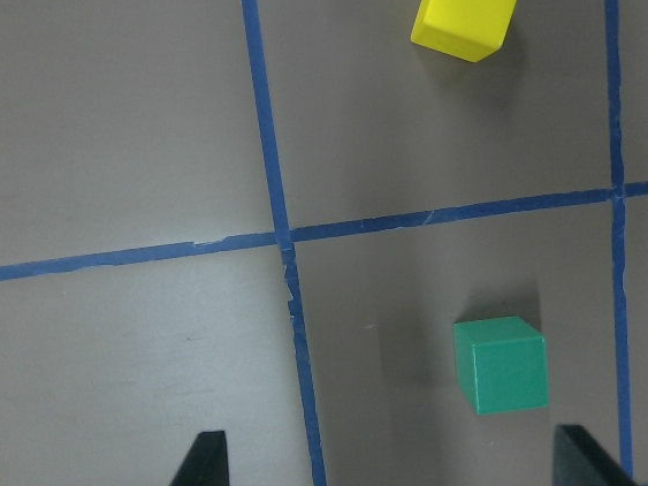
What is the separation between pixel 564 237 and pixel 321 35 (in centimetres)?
22.6

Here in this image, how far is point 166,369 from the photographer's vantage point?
15.50 inches

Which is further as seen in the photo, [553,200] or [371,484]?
[371,484]

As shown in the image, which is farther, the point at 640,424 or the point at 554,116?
the point at 640,424

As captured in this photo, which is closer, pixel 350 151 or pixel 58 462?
pixel 350 151

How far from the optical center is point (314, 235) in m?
0.381

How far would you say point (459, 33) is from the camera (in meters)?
0.317

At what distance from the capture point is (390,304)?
38.9 centimetres

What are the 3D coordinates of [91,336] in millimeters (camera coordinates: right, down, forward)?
(-167, 67, 389)

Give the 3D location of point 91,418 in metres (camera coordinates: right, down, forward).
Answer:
(-0.171, 0.129, 0.398)

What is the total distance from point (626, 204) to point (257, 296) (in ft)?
0.914

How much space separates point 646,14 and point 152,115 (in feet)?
1.145

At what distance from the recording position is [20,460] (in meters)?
0.402

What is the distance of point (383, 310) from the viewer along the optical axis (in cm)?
39.0

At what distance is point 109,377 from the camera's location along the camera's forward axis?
0.394 m

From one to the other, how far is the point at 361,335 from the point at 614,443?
0.725 feet

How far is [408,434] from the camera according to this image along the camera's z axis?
1.329ft

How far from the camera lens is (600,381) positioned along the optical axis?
15.82 inches

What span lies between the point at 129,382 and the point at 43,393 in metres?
0.062

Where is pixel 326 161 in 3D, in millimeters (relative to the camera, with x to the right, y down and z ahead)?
(2, -57, 373)

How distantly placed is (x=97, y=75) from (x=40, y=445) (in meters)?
0.270
